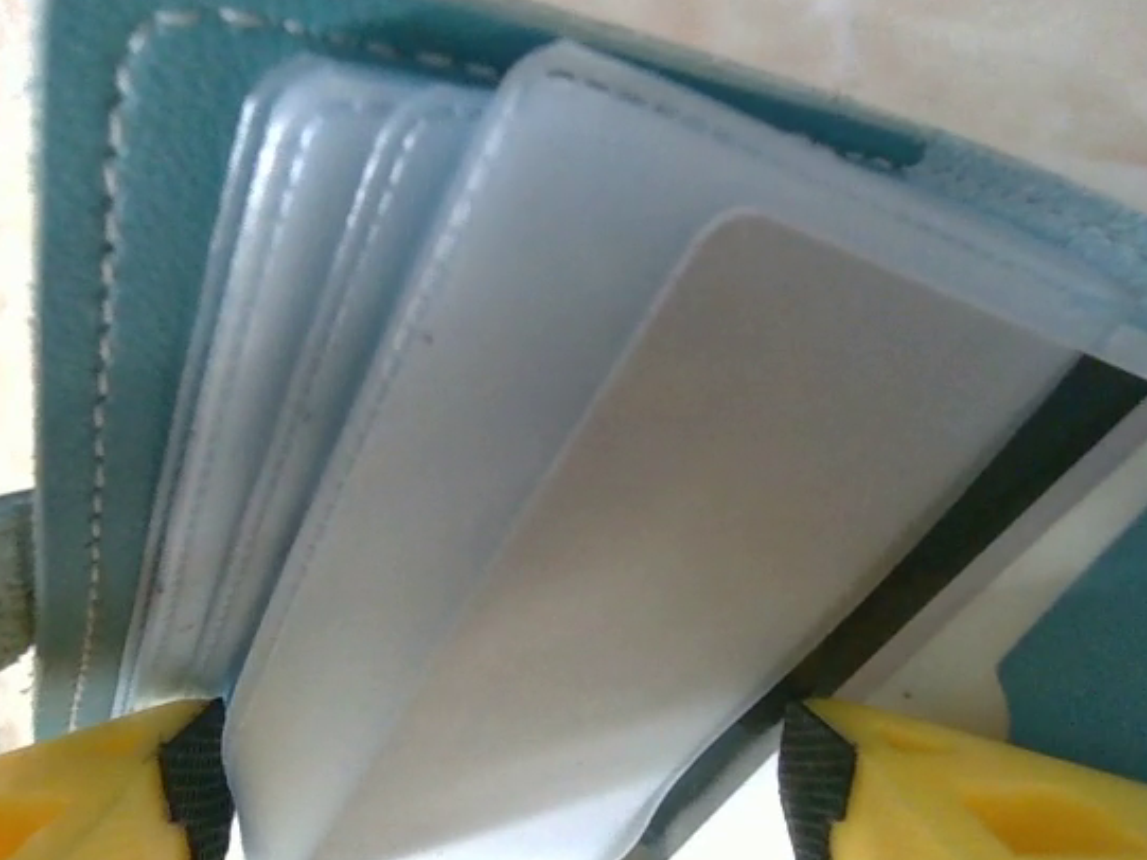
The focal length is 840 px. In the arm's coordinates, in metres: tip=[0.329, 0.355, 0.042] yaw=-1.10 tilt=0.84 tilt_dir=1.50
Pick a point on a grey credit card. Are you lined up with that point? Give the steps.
Grey credit card: pixel (740, 545)
Going straight down, the gripper lands at: (512, 741)
Error right in the image: about 0.027 m
Error up in the image: about 0.027 m
Image right, in the arm's axes = (cos(yaw), sin(yaw)) = (cos(-1.10), sin(-1.10)) = (0.454, -0.891)
Image up, in the arm's axes = (-sin(yaw), cos(yaw)) = (0.891, 0.454)
Move = error right * image right + error up * image up = 0.027 * (0.454, -0.891) + 0.027 * (0.891, 0.454) = (0.036, -0.012) m
Target = tip + move = (0.329, 0.355) + (0.036, -0.012) = (0.365, 0.343) m
Distance to move = sqrt(0.036^2 + (-0.012)^2) = 0.038 m
Lined up (within 0.02 m)? 0.038 >= 0.02, so no
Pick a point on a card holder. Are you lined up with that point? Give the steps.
Card holder: pixel (94, 227)
Going straight down, the gripper lands at: (512, 741)
Error right in the image: about 0.002 m
Error up in the image: about 0.052 m
Image right, in the arm's axes = (cos(yaw), sin(yaw)) = (cos(-1.10), sin(-1.10)) = (0.454, -0.891)
Image up, in the arm's axes = (-sin(yaw), cos(yaw)) = (0.891, 0.454)
Move = error right * image right + error up * image up = 0.002 * (0.454, -0.891) + 0.052 * (0.891, 0.454) = (0.047, 0.022) m
Target = tip + move = (0.329, 0.355) + (0.047, 0.022) = (0.376, 0.377) m
Distance to move = sqrt(0.047^2 + 0.022^2) = 0.052 m
Lined up (within 0.02 m)? 0.052 >= 0.02, so no
